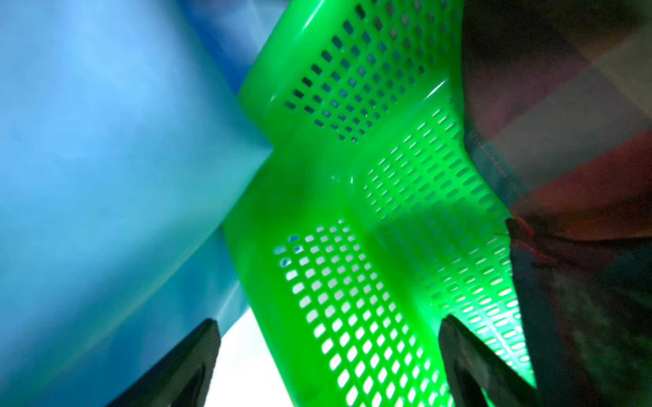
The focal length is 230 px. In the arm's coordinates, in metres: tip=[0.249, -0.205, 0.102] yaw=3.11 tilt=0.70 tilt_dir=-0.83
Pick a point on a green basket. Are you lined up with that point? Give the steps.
Green basket: at (352, 197)
Going straight down, the gripper lands at: (392, 264)
Error right in the picture ≈ -0.032 m
Error up in the picture ≈ 0.053 m
Picture right, in the arm's axes = (cos(yaw), sin(yaw)) = (cos(3.11), sin(3.11)) = (-1.000, 0.032)
Picture up, in the arm's axes = (-sin(yaw), cos(yaw)) = (-0.032, -1.000)
Move = error right * picture right + error up * picture up = -0.032 * (-1.000, 0.032) + 0.053 * (-0.032, -1.000) = (0.030, -0.054) m
Target = tip + move = (0.249, -0.205) + (0.030, -0.054) = (0.279, -0.259) m
Distance to move = sqrt(0.030^2 + (-0.054)^2) = 0.062 m
Lined up (within 0.02 m)? 0.062 >= 0.02, so no
